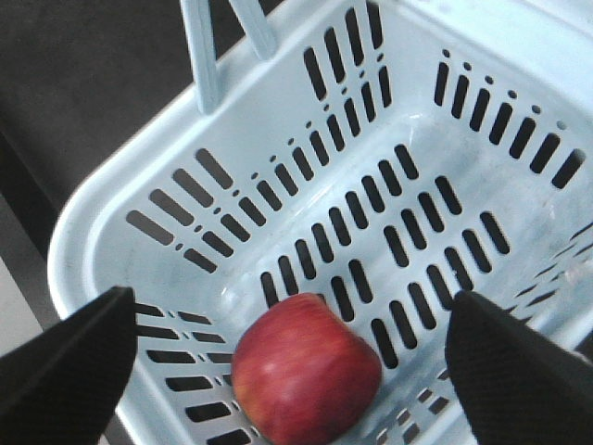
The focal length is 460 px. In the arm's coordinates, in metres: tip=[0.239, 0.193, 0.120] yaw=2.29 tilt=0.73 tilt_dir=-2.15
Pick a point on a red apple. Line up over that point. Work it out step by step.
Red apple: at (308, 375)
Going straight down, the gripper lands at: (352, 343)
Gap right in the picture: about -0.022 m
Gap up in the picture: about -0.017 m
Picture right, in the arm's axes = (cos(yaw), sin(yaw)) = (cos(2.29), sin(2.29)) = (-0.659, 0.752)
Picture up, in the arm's axes = (-sin(yaw), cos(yaw)) = (-0.752, -0.659)
Move = gap right * picture right + gap up * picture up = -0.022 * (-0.659, 0.752) + (-0.017) * (-0.752, -0.659) = (0.027, -0.005) m
Target = tip + move = (0.239, 0.193) + (0.027, -0.005) = (0.266, 0.188) m
Distance to move = sqrt(0.027^2 + (-0.005)^2) = 0.027 m
Already lined up (within 0.02 m)? 0.027 >= 0.02, so no
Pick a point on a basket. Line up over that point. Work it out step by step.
Basket: at (394, 164)
Going straight down, the gripper lands at: (352, 343)
Gap right in the picture: about 0.029 m
Gap up in the picture: about 0.136 m
Picture right, in the arm's axes = (cos(yaw), sin(yaw)) = (cos(2.29), sin(2.29)) = (-0.659, 0.752)
Picture up, in the arm's axes = (-sin(yaw), cos(yaw)) = (-0.752, -0.659)
Move = gap right * picture right + gap up * picture up = 0.029 * (-0.659, 0.752) + 0.136 * (-0.752, -0.659) = (-0.121, -0.068) m
Target = tip + move = (0.239, 0.193) + (-0.121, -0.068) = (0.118, 0.125) m
Distance to move = sqrt((-0.121)^2 + (-0.068)^2) = 0.139 m
Already lined up (within 0.02 m)? 0.139 >= 0.02, so no
